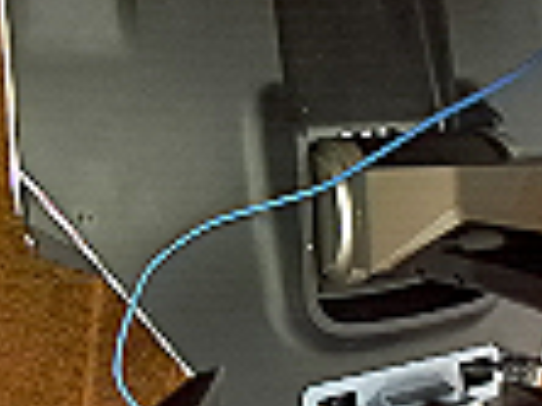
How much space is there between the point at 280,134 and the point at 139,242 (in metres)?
0.15

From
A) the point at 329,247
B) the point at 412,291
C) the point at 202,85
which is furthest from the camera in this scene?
the point at 412,291

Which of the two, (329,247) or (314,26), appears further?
(314,26)

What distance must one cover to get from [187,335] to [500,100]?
1.313 feet

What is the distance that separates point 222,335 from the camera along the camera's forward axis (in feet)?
1.23

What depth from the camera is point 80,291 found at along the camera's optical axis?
653mm

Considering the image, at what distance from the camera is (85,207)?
14.24 inches

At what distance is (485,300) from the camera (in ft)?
1.35

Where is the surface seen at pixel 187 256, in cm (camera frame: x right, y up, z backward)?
(-6.9, -4.5, -37.1)

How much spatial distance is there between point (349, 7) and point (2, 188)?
50.8 centimetres

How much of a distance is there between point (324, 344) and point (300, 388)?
0.04m

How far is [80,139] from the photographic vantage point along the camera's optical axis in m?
0.36

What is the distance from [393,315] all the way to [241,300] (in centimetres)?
13.6

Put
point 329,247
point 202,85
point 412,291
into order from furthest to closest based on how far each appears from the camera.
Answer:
point 412,291 → point 202,85 → point 329,247

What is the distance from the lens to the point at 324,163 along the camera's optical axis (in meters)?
0.35

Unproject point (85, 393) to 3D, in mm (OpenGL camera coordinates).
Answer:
(-274, -282, -667)

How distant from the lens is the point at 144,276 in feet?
1.18

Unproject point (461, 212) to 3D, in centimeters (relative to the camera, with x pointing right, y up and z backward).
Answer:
(10.4, -0.5, -23.9)

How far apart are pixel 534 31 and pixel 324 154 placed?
0.33 meters

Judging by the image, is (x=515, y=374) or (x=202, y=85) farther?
(x=515, y=374)

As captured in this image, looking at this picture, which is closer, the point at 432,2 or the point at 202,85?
the point at 202,85

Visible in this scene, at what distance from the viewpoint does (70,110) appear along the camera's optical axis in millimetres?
365

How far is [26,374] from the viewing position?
2.110ft
